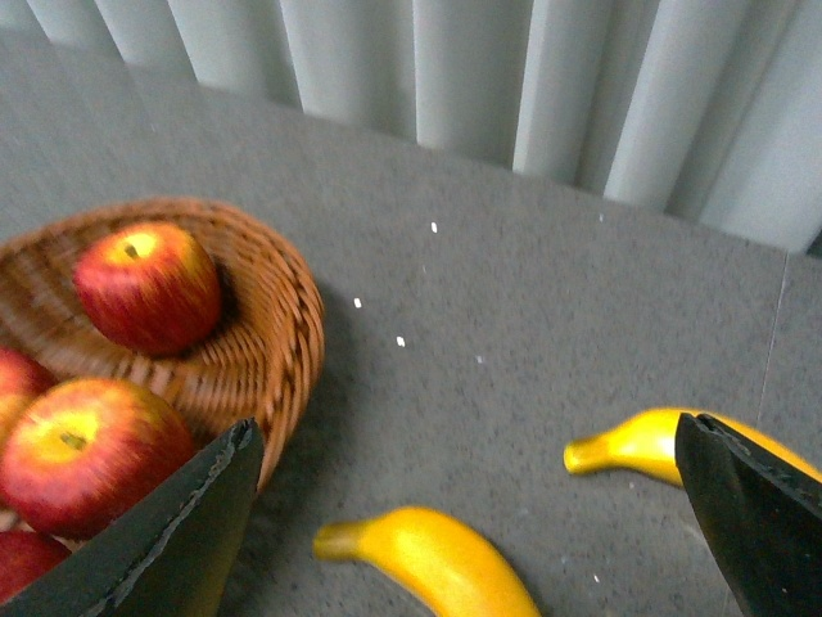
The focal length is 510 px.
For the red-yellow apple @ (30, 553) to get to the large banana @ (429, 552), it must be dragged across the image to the right.
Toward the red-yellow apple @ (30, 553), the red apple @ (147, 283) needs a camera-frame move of 4 mm left, 108 mm down and 78 mm back.
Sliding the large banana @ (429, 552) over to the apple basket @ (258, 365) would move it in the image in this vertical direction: up.
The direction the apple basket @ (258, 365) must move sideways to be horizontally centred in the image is right.
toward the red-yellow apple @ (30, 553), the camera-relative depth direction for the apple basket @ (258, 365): closer
